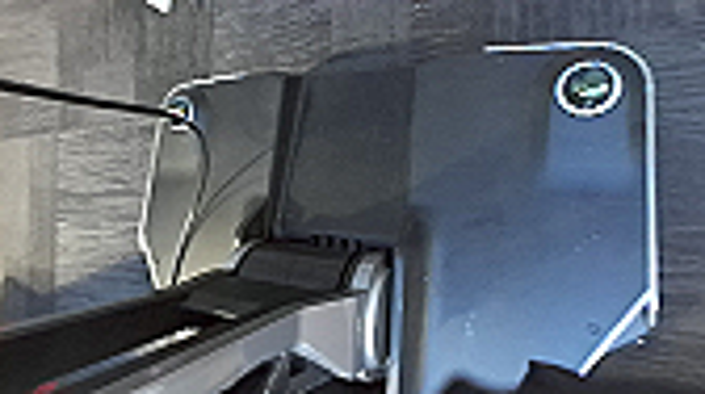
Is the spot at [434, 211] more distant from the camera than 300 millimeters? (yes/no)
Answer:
Yes.
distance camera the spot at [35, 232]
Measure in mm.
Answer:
1152 millimeters.
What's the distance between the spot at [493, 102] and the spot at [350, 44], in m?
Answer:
0.448 meters.
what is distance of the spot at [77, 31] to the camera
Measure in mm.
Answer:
1064 millimeters.
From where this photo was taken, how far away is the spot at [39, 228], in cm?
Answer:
114.4 centimeters.
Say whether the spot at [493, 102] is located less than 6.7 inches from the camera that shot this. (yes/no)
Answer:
No.
